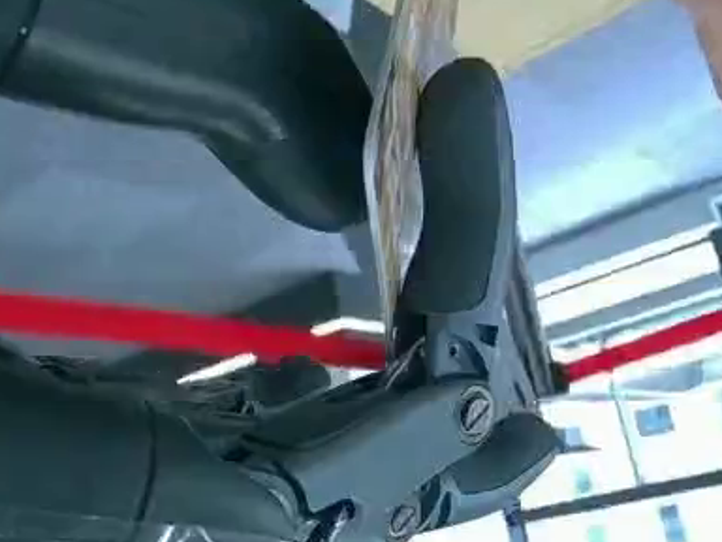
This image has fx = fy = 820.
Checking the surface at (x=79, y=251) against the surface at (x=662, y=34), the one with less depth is the surface at (x=662, y=34).
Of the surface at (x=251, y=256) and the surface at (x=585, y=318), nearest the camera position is the surface at (x=251, y=256).
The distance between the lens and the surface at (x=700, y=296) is 379 cm.
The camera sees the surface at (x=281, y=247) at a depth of 311 cm.
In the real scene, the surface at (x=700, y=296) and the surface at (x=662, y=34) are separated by 198 cm, point to point.
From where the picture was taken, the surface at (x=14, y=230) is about 260 cm away.
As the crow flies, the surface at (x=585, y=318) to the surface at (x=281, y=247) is 188 cm.
